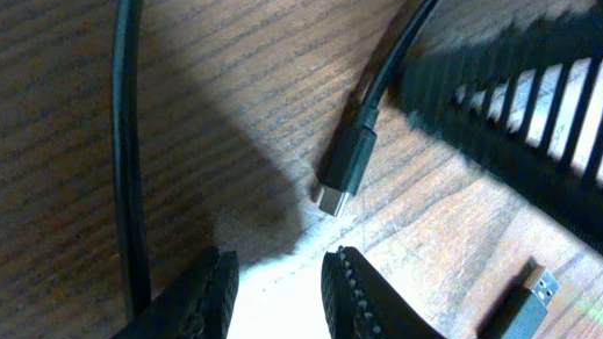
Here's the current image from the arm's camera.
the black usb plug @ (x=517, y=318) offset above or below gripper aim (wrist camera) (inches; positive means up) = -2.2
the black usb plug @ (x=517, y=318) left-right relation to gripper = right
gripper approach distance the black usb plug @ (x=517, y=318) (inches) = 1.1
